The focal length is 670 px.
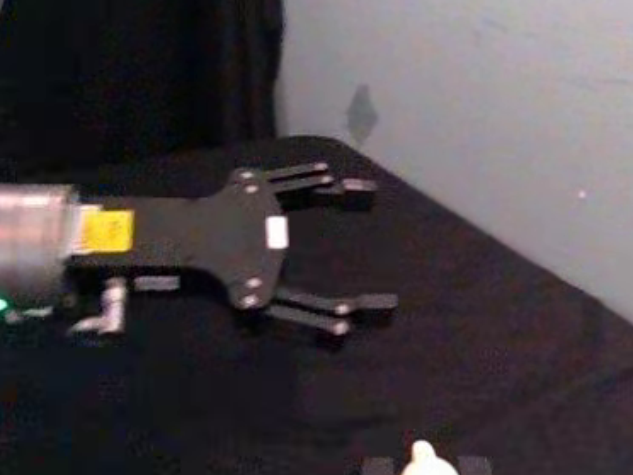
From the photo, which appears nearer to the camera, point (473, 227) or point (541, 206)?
point (541, 206)

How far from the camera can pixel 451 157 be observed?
2.130ft

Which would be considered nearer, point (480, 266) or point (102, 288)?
point (102, 288)

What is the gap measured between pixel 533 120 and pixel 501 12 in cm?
9.3

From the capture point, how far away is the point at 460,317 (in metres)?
0.494

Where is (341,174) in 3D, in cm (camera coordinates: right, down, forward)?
(2.8, -6.9, 74.3)

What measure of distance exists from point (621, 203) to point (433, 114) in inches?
9.33

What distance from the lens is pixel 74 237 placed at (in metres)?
0.312

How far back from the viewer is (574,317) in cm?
48.3

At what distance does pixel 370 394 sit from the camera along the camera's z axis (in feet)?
1.380

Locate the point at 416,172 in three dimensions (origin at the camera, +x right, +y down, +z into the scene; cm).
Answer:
(10.7, -6.9, 71.1)

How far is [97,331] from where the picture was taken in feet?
1.028

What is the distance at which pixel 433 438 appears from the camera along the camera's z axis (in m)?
0.383

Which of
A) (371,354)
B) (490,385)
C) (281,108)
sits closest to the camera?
(490,385)

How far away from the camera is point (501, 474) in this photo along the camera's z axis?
0.356 m

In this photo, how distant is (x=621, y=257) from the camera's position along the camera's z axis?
19.10 inches

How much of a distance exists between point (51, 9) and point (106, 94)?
0.116 metres

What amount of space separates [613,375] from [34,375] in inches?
14.76

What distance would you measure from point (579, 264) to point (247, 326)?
329 millimetres

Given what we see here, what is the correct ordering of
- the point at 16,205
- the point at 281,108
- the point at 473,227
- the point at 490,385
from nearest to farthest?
the point at 16,205, the point at 490,385, the point at 473,227, the point at 281,108

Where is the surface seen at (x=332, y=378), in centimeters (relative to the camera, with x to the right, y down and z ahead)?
(1.1, 9.2, 43.4)

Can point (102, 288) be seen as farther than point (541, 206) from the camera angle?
No

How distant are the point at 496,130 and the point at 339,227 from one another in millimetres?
168
